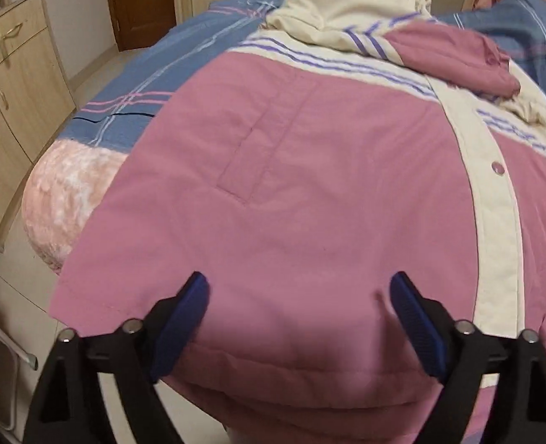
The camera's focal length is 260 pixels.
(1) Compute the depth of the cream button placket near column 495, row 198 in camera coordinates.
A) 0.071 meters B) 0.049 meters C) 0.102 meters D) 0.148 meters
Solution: D) 0.148 meters
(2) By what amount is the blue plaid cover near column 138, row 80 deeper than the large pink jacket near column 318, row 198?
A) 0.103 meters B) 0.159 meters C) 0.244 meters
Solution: A) 0.103 meters
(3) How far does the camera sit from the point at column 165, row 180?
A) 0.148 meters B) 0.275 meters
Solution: A) 0.148 meters
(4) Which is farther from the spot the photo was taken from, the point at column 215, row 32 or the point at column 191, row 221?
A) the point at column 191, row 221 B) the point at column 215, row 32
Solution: B) the point at column 215, row 32
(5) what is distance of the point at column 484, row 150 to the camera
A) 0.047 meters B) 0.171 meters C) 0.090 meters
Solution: B) 0.171 meters
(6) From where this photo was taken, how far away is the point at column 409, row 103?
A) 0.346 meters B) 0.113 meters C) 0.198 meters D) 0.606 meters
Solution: C) 0.198 meters
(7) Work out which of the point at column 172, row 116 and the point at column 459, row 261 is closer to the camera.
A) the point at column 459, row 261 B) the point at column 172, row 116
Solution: A) the point at column 459, row 261
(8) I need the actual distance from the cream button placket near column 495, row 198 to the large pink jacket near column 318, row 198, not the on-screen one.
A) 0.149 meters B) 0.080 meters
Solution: A) 0.149 meters
